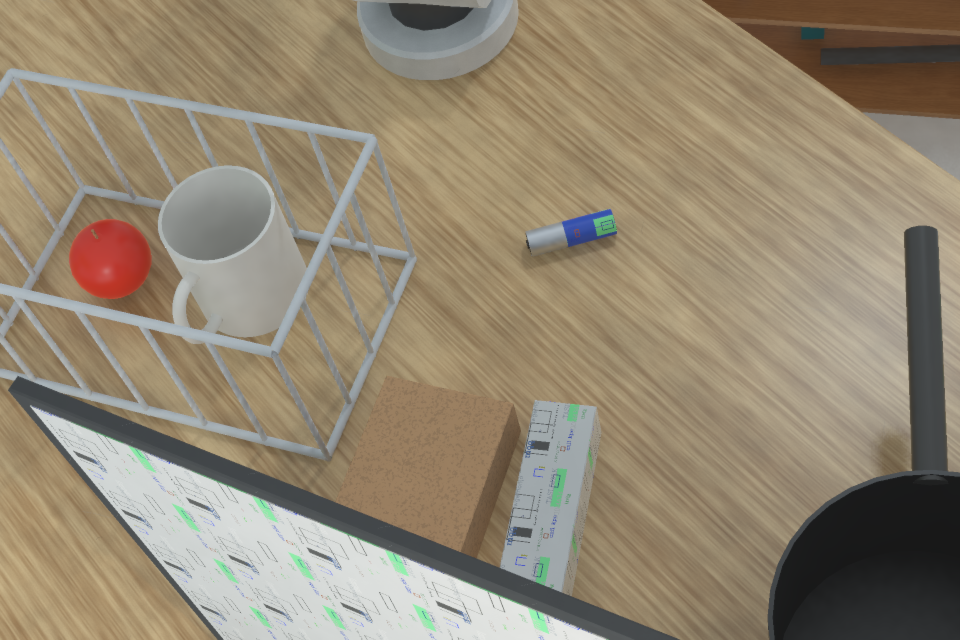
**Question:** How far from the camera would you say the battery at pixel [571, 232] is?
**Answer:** 120.2 centimetres

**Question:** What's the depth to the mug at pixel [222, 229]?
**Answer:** 123.7 centimetres

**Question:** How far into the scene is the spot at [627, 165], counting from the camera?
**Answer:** 125.2 centimetres

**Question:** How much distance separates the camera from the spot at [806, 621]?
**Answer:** 102.3 centimetres

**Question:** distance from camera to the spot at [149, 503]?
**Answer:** 73.9 centimetres

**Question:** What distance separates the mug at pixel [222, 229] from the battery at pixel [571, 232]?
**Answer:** 28.2 centimetres

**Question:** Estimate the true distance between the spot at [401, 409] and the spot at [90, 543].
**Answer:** 25.7 centimetres

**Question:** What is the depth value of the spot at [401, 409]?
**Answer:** 111.1 centimetres

